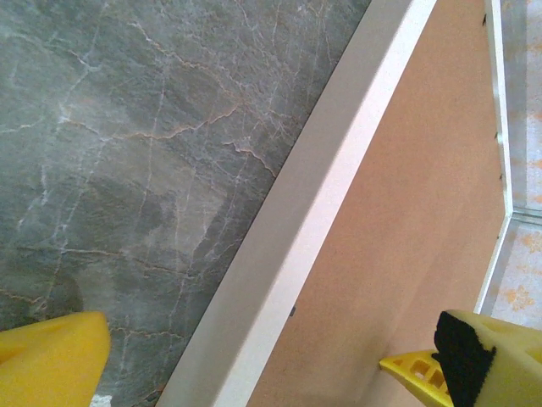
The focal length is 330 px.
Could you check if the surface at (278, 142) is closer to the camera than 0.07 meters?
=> no
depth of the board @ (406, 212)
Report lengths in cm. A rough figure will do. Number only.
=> 22
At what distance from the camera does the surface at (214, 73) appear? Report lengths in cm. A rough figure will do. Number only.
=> 12
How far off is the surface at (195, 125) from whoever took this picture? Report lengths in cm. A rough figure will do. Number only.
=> 12
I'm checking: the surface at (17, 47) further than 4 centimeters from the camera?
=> yes
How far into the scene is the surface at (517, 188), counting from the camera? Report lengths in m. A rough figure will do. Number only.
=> 0.64
